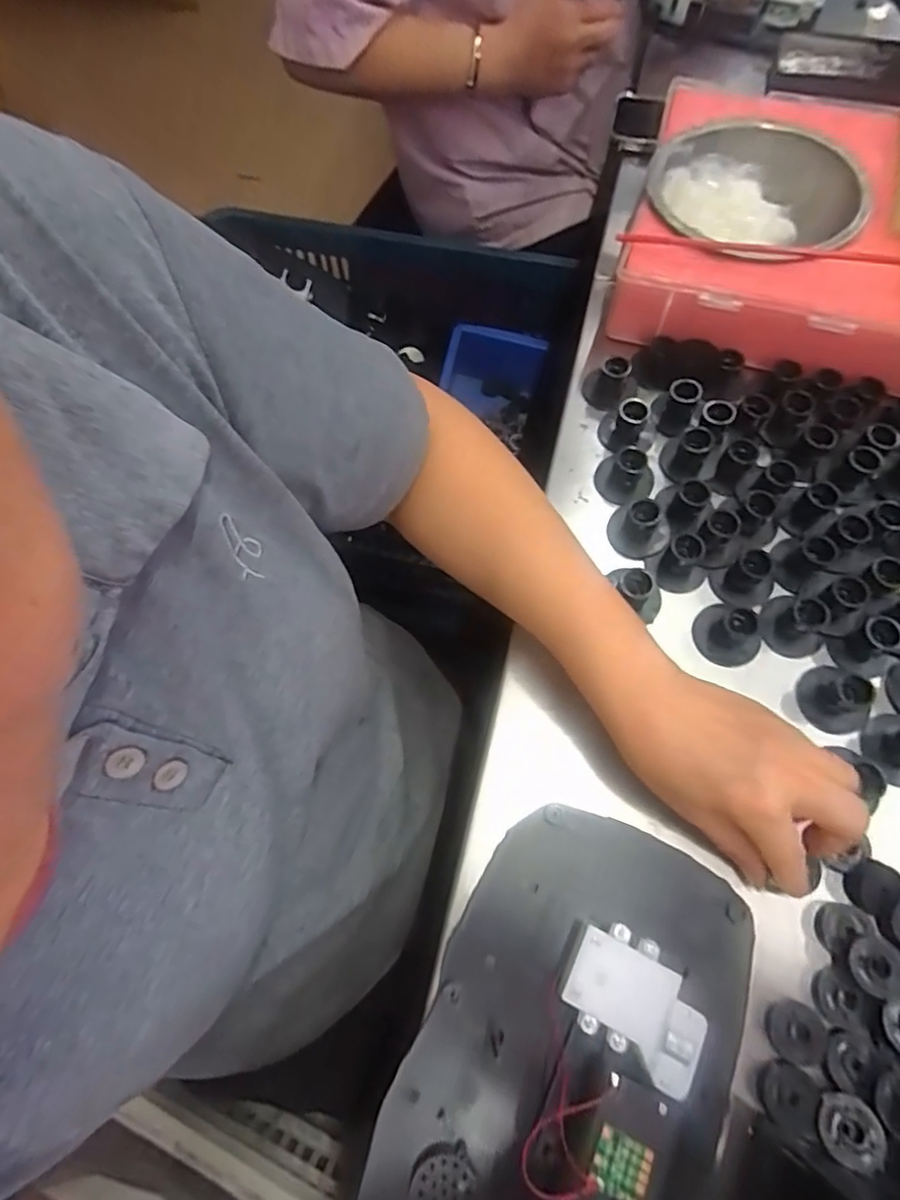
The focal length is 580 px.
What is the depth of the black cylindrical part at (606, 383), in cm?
45.1
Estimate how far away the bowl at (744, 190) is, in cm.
46.3
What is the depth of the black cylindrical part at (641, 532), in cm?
40.4
